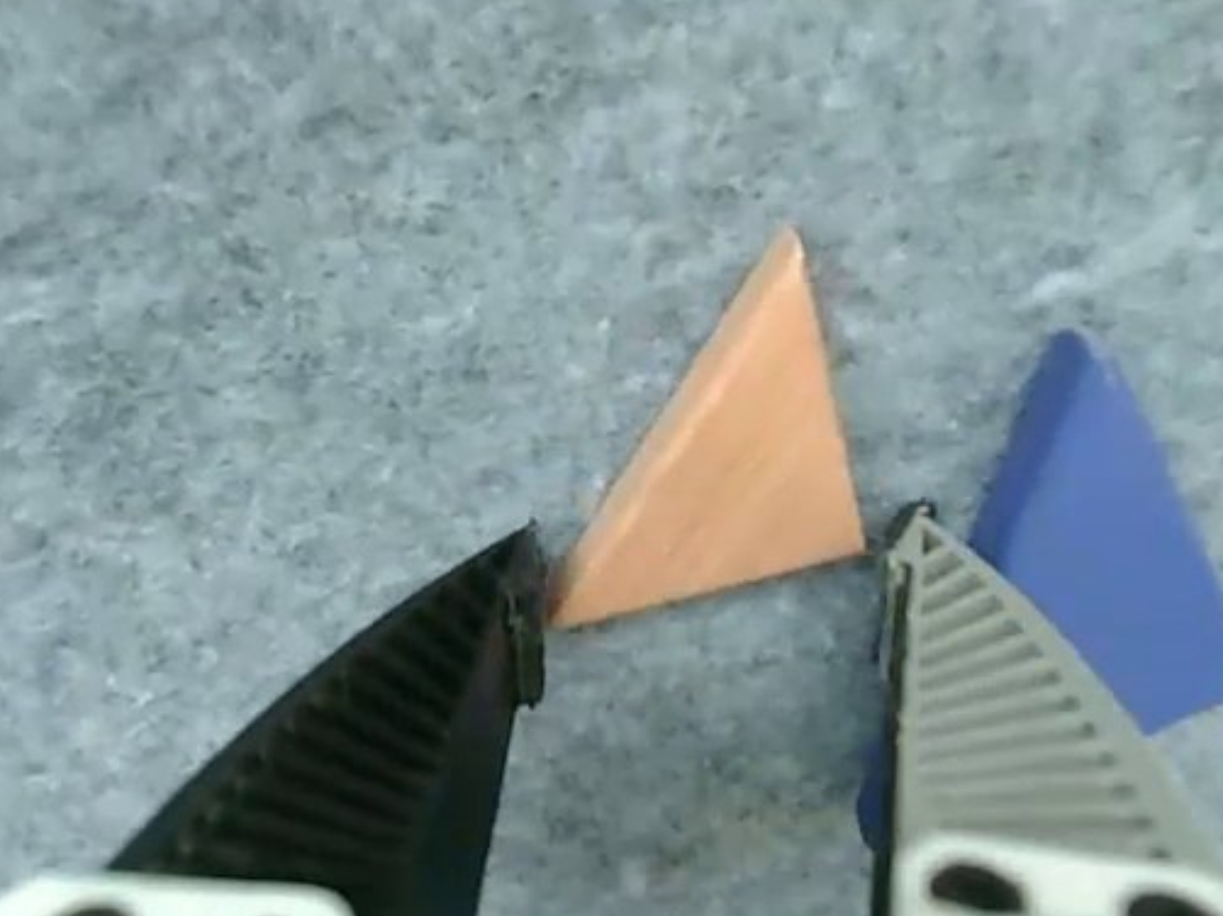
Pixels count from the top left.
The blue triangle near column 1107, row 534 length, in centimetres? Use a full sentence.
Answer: The longest visible dimension of the blue triangle near column 1107, row 534 is 3.5 cm.
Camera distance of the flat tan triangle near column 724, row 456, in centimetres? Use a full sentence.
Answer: The flat tan triangle near column 724, row 456 sits 10.6 cm from the camera.
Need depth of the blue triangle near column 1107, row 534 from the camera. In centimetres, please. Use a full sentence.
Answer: Relative to the camera, the blue triangle near column 1107, row 534 sits at a depth of 10.3 cm.
